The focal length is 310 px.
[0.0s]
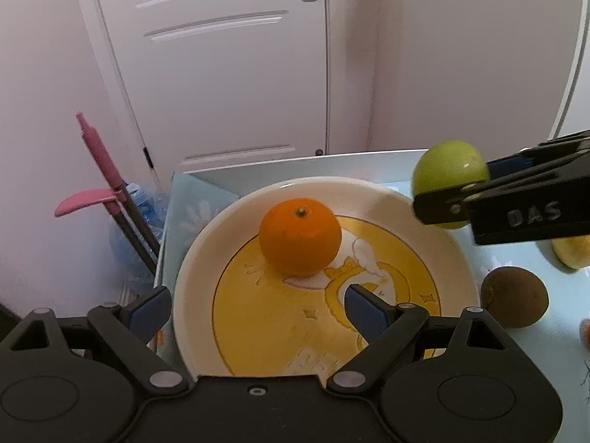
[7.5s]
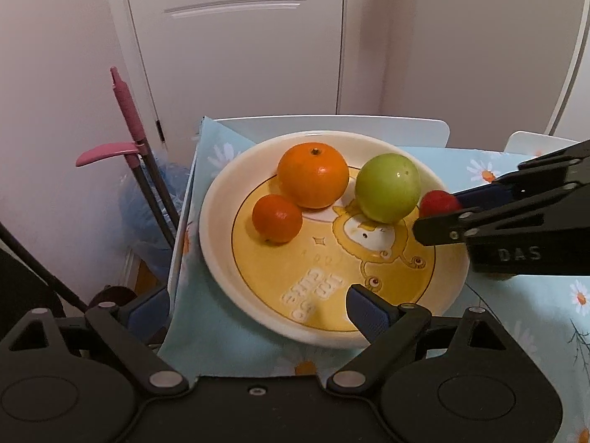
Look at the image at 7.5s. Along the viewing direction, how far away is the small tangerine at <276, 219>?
8 inches
